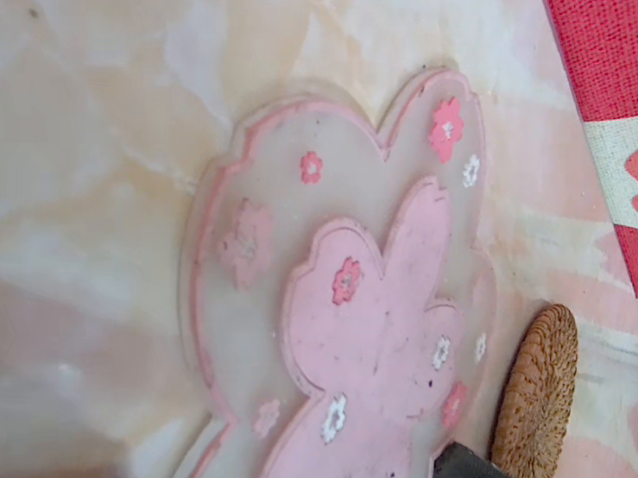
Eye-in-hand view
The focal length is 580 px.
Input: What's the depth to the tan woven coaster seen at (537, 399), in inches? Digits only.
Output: 11.1
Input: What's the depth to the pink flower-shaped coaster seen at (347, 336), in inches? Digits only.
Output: 5.7
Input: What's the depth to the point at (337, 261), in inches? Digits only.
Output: 5.3
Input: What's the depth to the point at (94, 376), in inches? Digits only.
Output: 3.5
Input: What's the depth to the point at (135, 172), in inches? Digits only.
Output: 3.4
